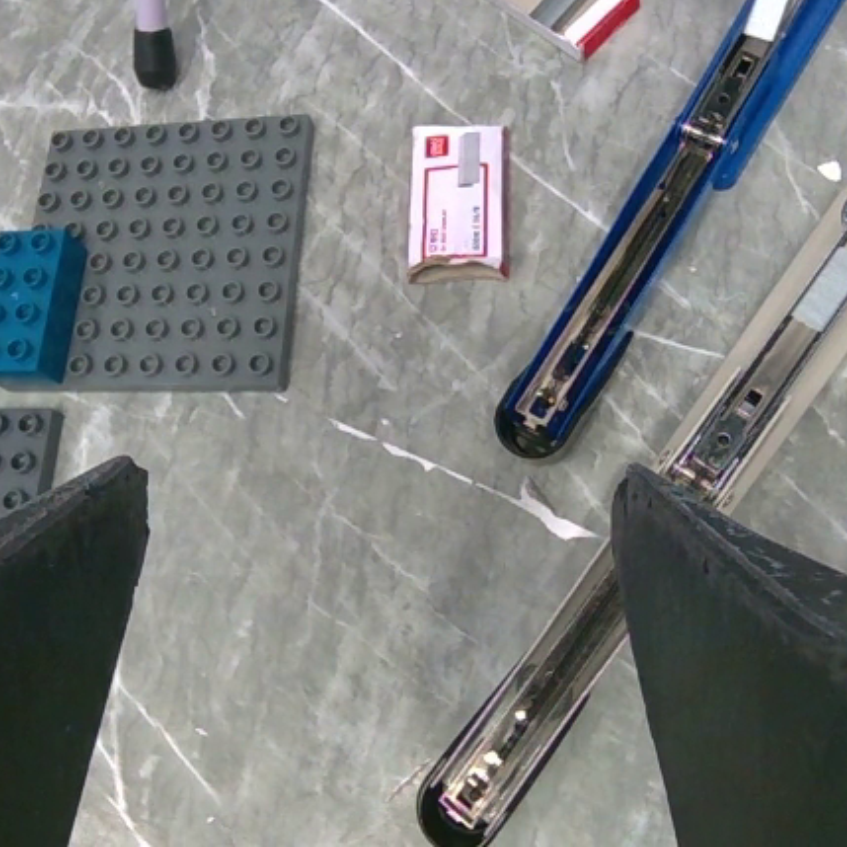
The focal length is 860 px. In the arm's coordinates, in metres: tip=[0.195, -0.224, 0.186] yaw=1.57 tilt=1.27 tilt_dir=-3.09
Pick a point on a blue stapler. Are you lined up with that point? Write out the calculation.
Blue stapler: pixel (684, 196)
Spot straight below the gripper: (483, 600)
Gap right in the image ~ 0.082 m
Gap up in the image ~ 0.144 m
Image right, in the arm's axes = (cos(yaw), sin(yaw)) = (cos(1.57), sin(1.57)) = (0.001, 1.000)
Image up, in the arm's axes = (-sin(yaw), cos(yaw)) = (-1.000, 0.001)
Move = gap right * image right + gap up * image up = 0.082 * (0.001, 1.000) + 0.144 * (-1.000, 0.001) = (-0.144, 0.082) m
Target = tip + move = (0.195, -0.224) + (-0.144, 0.082) = (0.051, -0.142) m
Distance to move = sqrt((-0.144)**2 + 0.082**2) = 0.166 m
Lined up (within 0.02 m)? 0.166 >= 0.02, so no
